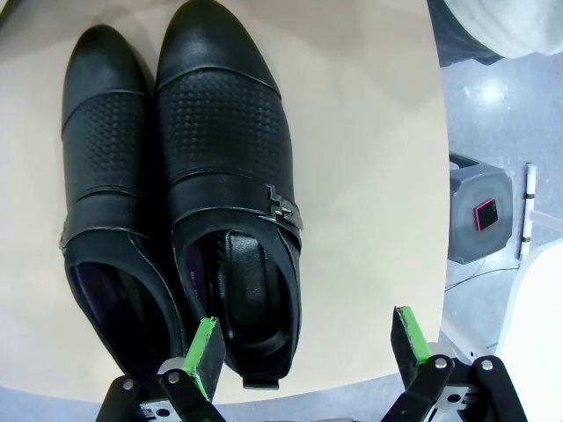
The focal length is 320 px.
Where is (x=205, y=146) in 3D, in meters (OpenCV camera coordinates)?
(-0.043, -0.041, 0.175)

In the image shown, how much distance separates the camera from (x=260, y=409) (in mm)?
1327

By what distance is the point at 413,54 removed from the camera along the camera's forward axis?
0.771 feet

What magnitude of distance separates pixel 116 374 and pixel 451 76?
4.627ft

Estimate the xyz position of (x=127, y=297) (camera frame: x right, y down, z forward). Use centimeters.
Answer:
(-10.1, 5.2, 18.9)

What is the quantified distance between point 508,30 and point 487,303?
4.888 feet

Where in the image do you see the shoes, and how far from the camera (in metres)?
(225, 176), 0.168 metres

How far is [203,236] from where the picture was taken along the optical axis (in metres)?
0.157

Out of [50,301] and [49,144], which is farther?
[50,301]

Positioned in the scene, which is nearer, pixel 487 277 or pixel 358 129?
pixel 358 129

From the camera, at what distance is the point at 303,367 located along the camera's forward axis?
29.8 cm

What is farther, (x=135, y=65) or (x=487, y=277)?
(x=487, y=277)

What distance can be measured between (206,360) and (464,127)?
1.367 meters

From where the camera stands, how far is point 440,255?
283 mm

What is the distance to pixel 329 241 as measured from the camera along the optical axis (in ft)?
0.879

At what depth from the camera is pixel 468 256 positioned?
2.692 feet

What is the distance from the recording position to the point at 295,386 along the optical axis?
304mm

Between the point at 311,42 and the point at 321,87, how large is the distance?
0.127 ft
